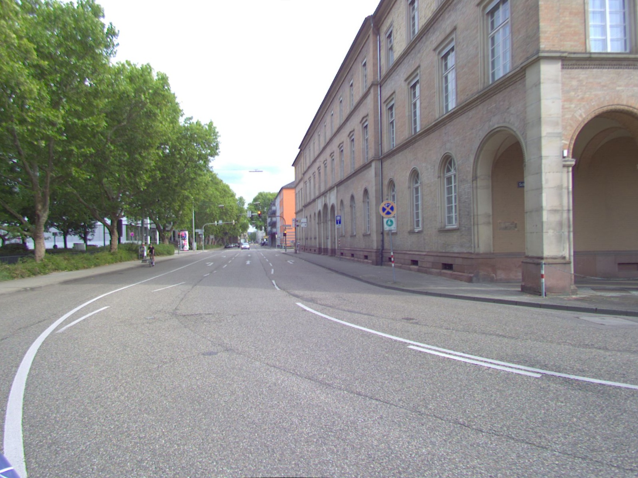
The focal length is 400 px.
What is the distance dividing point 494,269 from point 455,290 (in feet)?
7.79

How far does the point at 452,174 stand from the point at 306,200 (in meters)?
36.4

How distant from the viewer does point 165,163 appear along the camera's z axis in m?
32.7

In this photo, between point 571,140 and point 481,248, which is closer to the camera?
point 571,140

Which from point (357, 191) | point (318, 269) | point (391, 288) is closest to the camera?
point (391, 288)

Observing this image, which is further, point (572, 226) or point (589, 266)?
point (589, 266)

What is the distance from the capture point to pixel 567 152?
10.5m

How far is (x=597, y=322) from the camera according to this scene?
25.6 feet

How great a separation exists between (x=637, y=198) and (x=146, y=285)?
1774 cm

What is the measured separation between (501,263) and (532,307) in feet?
14.3

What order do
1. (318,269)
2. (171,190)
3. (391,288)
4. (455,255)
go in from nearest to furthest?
(391,288) → (455,255) → (318,269) → (171,190)

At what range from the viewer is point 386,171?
71.9ft

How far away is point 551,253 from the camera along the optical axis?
1047 cm

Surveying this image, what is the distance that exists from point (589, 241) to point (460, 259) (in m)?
4.12

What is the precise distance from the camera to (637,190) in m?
14.2

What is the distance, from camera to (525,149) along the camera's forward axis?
11142 mm

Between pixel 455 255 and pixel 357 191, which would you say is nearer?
pixel 455 255

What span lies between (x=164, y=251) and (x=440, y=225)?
41893 millimetres

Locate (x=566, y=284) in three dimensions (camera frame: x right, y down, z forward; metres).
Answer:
(6.13, 1.10, 10.40)

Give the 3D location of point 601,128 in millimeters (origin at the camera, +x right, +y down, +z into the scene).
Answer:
(8656, -3301, 12958)

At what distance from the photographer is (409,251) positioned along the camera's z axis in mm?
19028

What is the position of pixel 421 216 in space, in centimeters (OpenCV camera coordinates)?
(452, -99, 1805)

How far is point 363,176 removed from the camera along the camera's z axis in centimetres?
2506
